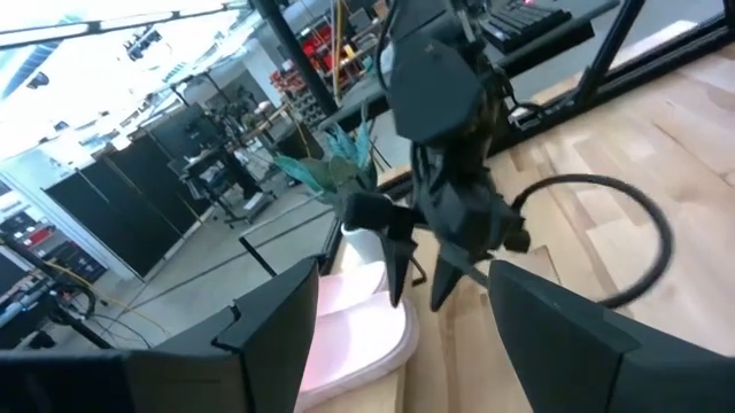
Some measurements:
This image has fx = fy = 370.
Between the surface at <663, 185> and the surface at <264, 326>, the more distant from the lens is the surface at <663, 185>.
Between the surface at <459, 197> and the surface at <258, 187>, the more distant from the lens is the surface at <258, 187>.
Between the surface at <26, 262> and the surface at <145, 249>, the more distant from the lens is the surface at <145, 249>.
From where the picture was taken, the surface at <49, 218> is about 4.19 m away.
The direct distance between the surface at <264, 326> and the surface at <663, 185> works out to 0.48 m.
